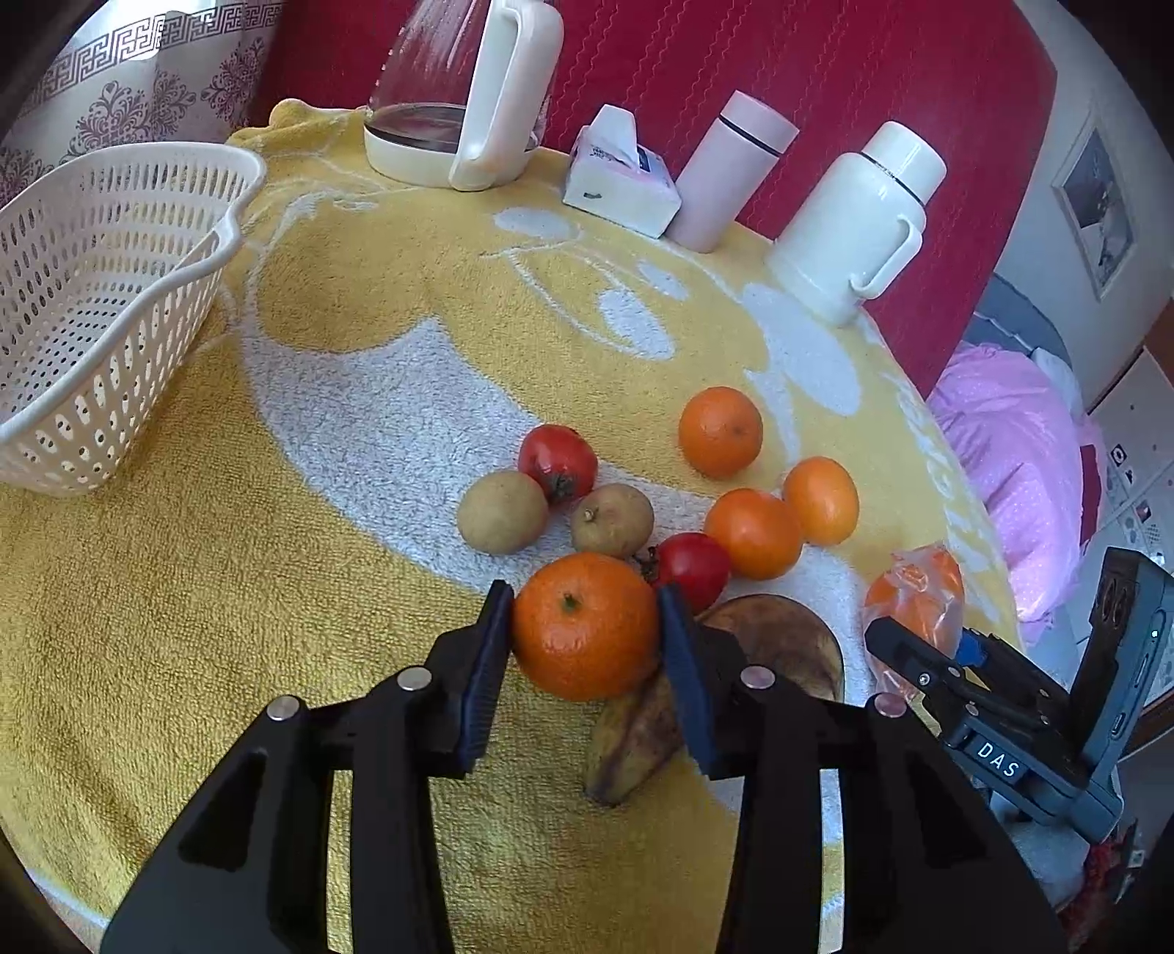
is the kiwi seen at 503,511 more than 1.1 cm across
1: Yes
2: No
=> 1: Yes
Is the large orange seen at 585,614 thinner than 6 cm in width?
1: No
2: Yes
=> 2: Yes
